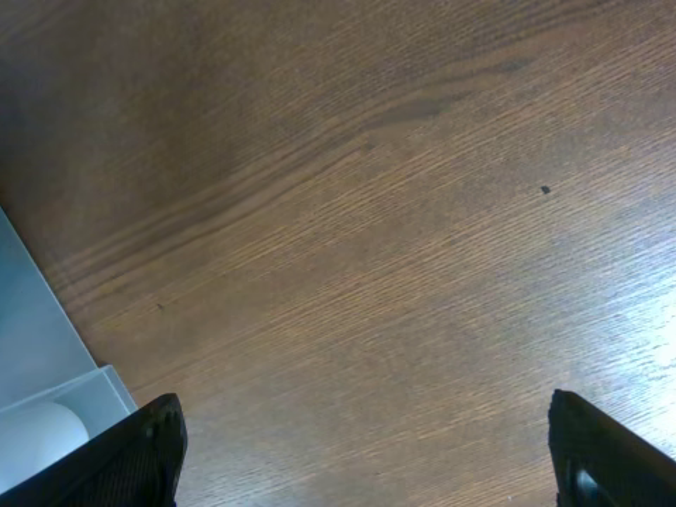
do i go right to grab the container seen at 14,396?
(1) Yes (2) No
2
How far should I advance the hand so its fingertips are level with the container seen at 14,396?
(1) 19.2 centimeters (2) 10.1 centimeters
1
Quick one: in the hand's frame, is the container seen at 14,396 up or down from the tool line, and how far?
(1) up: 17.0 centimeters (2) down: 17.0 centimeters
2
